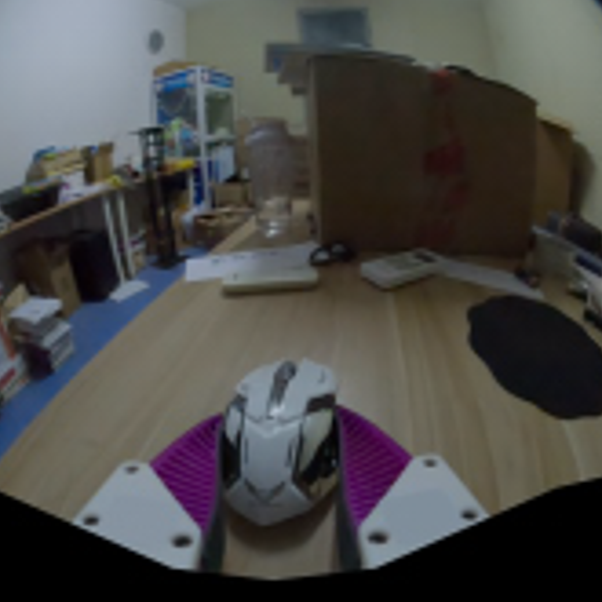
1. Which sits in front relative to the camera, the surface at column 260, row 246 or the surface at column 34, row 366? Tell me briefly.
The surface at column 260, row 246 is closer.
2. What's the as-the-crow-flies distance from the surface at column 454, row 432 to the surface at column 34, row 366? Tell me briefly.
I'd say 71.2 in.
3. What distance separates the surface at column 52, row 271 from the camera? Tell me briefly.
That's 60.5 in.
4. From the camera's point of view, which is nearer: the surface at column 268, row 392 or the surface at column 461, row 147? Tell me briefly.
The surface at column 268, row 392 is closer.
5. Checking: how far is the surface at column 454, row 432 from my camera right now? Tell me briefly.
It's 7.5 in away.
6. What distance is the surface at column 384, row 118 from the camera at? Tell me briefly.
About 15.9 in.
